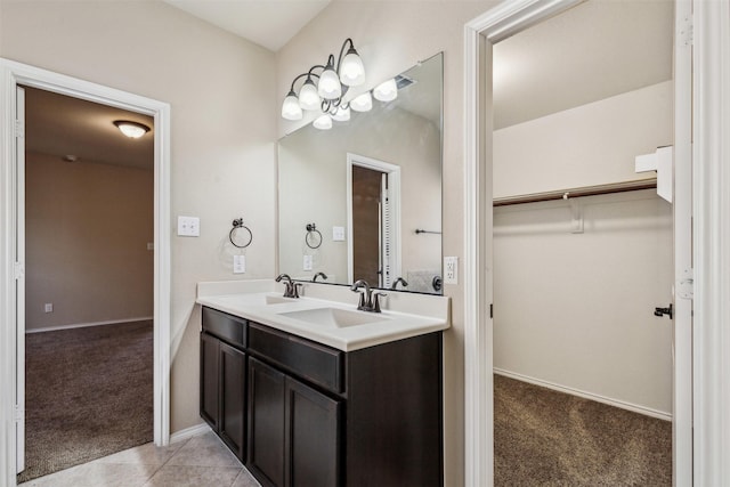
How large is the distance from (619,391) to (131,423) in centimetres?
338

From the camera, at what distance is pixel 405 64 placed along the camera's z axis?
1.70 metres

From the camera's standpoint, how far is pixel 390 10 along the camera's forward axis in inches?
69.4

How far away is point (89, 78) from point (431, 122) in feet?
6.00

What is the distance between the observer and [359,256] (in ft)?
6.62

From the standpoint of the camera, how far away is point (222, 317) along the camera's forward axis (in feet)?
6.37

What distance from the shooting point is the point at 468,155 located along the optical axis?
56.1 inches

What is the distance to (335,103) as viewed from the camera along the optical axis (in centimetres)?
213

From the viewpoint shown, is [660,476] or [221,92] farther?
[221,92]

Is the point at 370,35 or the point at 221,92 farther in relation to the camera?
the point at 221,92

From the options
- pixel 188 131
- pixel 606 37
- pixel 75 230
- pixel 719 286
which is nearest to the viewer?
pixel 719 286

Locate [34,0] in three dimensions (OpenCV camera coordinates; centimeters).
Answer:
(-162, -119, 173)

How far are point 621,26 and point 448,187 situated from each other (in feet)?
4.09

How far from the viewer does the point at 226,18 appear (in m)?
2.27

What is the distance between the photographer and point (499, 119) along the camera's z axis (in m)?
2.97

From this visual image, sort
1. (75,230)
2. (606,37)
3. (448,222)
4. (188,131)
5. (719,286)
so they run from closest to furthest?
(719,286), (448,222), (606,37), (188,131), (75,230)

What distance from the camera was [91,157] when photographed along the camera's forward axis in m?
5.11

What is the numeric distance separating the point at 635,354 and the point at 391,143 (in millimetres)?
2313

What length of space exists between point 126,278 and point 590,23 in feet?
21.5

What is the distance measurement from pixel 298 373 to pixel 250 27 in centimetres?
225

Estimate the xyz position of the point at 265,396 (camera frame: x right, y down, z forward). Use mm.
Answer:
(-440, 674, 1551)

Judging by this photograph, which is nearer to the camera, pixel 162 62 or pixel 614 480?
pixel 614 480

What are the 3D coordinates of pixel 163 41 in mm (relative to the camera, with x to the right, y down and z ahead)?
(-1223, -1226, 2135)
